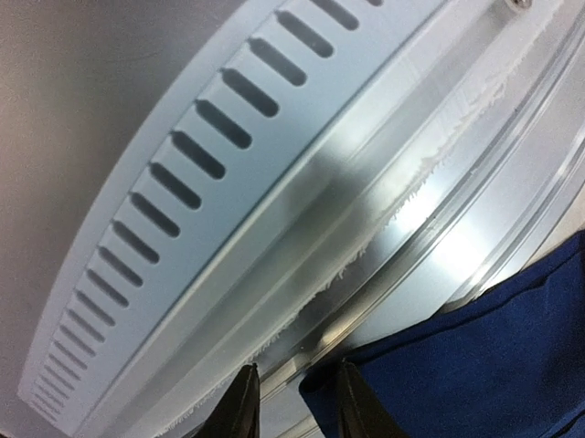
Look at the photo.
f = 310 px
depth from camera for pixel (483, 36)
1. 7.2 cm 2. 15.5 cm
1
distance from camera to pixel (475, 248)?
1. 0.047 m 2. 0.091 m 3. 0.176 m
2
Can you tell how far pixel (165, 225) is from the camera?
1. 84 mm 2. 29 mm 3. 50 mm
1
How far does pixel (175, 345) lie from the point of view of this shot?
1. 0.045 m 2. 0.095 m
2
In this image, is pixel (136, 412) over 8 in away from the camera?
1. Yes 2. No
2
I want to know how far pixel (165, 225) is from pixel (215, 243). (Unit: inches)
0.6 in
